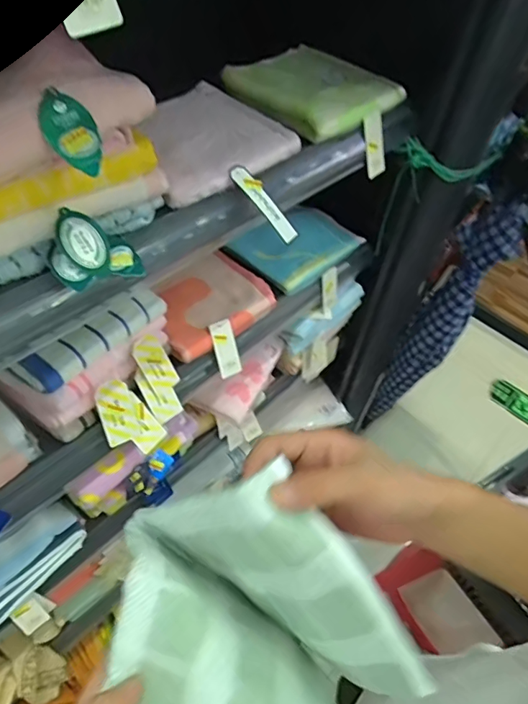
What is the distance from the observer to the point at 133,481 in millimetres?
692

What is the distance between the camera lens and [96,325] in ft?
1.854

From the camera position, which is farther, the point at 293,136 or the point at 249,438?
the point at 249,438

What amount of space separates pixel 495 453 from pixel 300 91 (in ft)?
5.624

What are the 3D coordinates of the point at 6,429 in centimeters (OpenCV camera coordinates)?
(-28.7, 8.6, 53.9)

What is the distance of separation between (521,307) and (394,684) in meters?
2.252

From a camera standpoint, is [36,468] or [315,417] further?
[315,417]

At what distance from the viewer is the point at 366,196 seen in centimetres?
80.9

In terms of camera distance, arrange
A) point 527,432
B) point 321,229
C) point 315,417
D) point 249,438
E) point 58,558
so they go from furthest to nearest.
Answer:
point 527,432 → point 315,417 → point 249,438 → point 321,229 → point 58,558

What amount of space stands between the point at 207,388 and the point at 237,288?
0.168 m

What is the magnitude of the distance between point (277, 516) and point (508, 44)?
647 millimetres

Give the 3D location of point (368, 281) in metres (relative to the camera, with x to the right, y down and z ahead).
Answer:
(0.205, -0.138, 0.949)

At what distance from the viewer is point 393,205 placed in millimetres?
798

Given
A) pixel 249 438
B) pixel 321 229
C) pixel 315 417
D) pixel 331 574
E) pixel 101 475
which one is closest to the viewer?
pixel 331 574

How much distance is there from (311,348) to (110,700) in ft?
2.269

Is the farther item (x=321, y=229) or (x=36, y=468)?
(x=321, y=229)

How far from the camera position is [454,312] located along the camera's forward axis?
1.018m

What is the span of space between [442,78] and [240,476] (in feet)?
1.942

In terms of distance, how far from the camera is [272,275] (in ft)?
2.566

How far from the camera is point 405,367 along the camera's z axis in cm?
118.4

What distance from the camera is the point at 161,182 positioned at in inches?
18.06

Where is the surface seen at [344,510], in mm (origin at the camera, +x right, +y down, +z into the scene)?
(53, 103, 316)

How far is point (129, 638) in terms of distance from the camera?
0.310 meters
